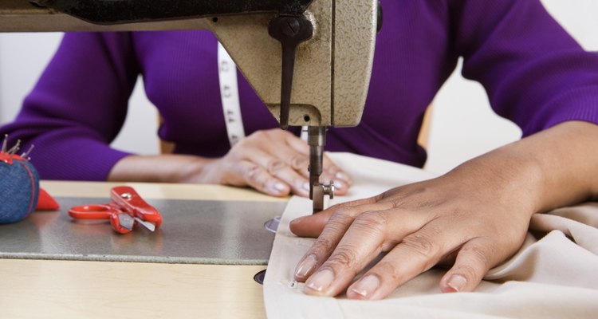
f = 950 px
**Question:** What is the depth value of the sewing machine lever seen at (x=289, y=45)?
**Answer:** Approximately 25.3 in.

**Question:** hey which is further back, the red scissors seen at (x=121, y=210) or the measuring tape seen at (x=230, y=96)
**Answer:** That would be the measuring tape.

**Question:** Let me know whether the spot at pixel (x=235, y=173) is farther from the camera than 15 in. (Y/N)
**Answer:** Y.

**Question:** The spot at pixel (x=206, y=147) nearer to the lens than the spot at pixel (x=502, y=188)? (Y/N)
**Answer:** N.

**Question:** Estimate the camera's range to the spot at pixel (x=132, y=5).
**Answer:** It's roughly 25.3 in from the lens.

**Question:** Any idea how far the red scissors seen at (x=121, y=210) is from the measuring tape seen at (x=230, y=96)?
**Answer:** Looks like 13.2 in.

